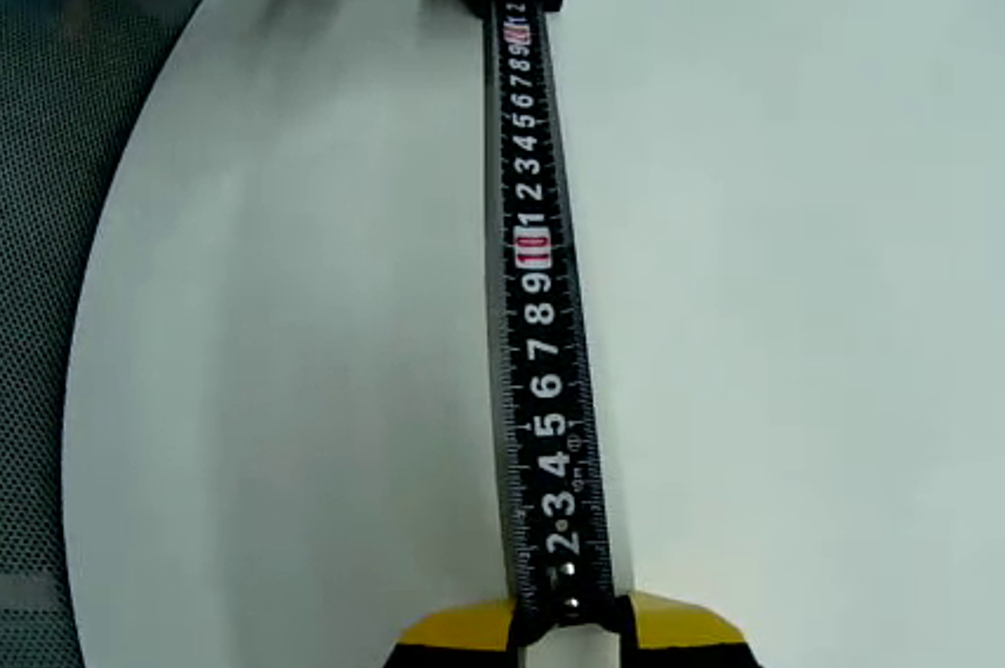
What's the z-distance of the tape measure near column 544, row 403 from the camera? Approx. 12.9 centimetres.
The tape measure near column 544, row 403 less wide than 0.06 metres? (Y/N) Y.
